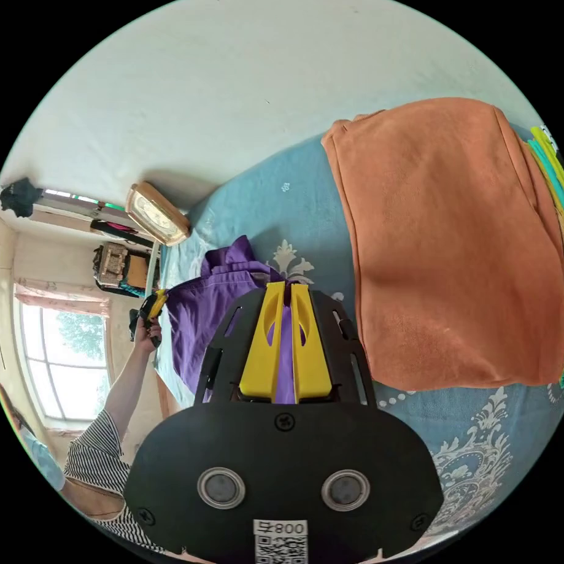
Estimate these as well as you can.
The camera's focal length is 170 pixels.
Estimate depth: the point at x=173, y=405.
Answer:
The distance from the camera to the point at x=173, y=405 is 241.1 cm.
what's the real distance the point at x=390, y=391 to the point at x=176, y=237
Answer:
The point at x=390, y=391 and the point at x=176, y=237 are 118.1 cm apart.
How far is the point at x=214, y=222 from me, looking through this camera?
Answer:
Seen from the camera, the point at x=214, y=222 lies at a depth of 67.3 cm.
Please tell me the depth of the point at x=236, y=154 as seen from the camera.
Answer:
Looking through the camera, the point at x=236, y=154 is about 52.4 cm away.
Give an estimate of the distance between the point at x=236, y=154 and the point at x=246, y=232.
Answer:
The point at x=236, y=154 and the point at x=246, y=232 are 31.6 cm apart.
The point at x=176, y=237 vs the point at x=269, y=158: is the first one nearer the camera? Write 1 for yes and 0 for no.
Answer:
0
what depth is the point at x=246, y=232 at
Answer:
In camera coordinates, the point at x=246, y=232 has a depth of 52.0 cm.
